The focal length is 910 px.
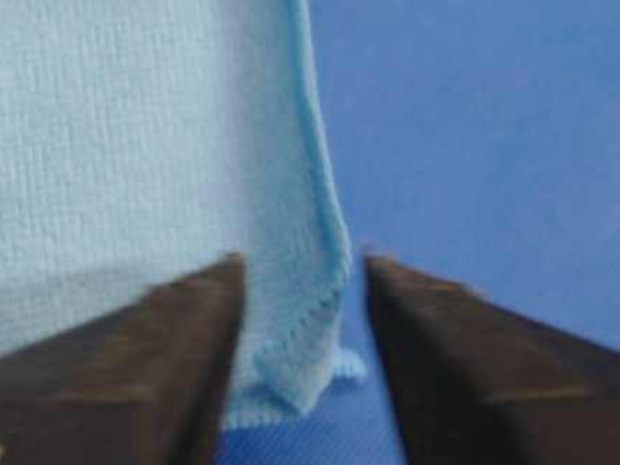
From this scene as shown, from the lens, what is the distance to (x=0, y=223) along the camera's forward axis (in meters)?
0.184

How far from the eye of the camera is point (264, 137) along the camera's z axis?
7.91 inches

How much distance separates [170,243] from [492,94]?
0.285 ft

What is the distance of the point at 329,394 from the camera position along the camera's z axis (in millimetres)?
197

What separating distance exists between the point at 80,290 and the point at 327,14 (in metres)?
0.086

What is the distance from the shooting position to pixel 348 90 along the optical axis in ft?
0.696

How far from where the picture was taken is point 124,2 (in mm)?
199

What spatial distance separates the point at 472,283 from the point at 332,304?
0.120ft

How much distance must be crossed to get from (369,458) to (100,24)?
11.1 centimetres

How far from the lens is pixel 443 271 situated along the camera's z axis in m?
0.210

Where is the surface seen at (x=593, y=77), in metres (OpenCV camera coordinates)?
(0.071, -0.039, 0.230)

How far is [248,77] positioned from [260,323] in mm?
55

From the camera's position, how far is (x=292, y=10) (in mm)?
206

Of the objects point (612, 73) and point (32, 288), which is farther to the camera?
point (612, 73)

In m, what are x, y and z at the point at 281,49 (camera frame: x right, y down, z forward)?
(-0.006, -0.041, 0.205)

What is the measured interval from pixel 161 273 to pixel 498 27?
103 mm

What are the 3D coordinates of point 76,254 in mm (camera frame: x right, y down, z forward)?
(-49, 5, 187)

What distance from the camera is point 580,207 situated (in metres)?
0.222

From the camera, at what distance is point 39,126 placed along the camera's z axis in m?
0.190
